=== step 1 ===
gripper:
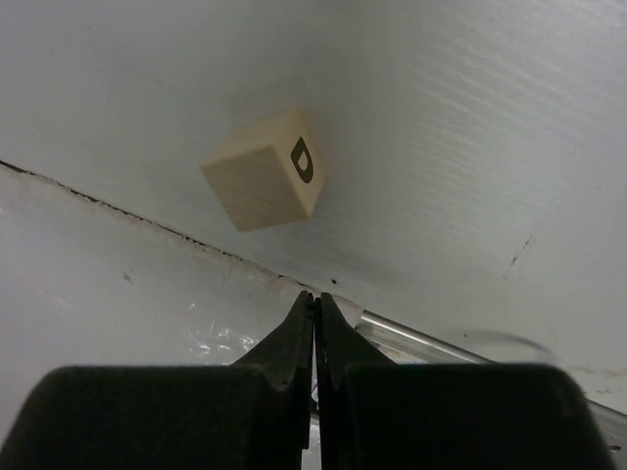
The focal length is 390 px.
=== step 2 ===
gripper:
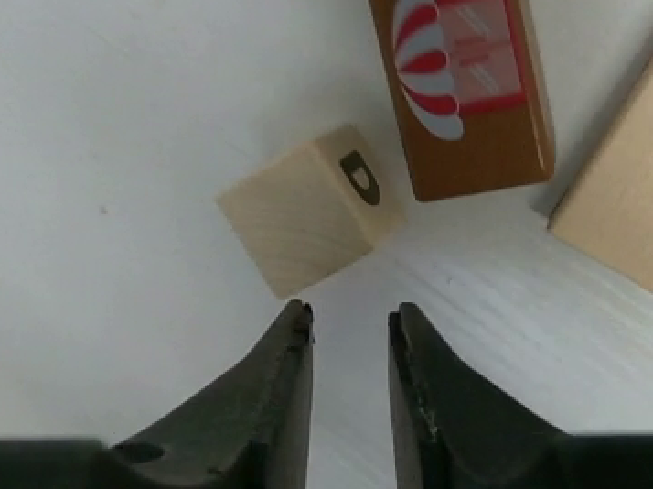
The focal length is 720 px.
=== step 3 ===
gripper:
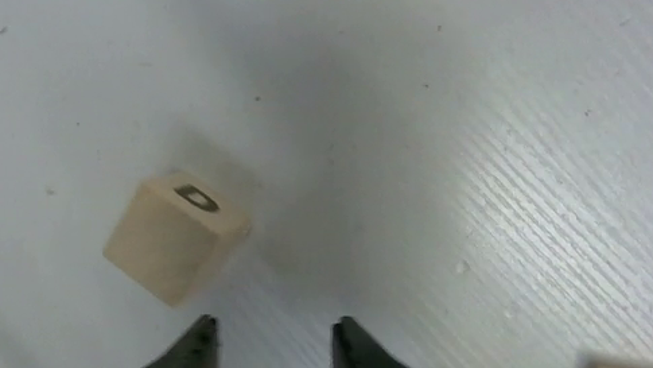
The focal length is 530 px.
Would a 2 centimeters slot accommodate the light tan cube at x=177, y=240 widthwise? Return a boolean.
False
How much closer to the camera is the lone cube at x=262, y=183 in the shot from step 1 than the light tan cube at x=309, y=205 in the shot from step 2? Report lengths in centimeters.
3.9 centimeters
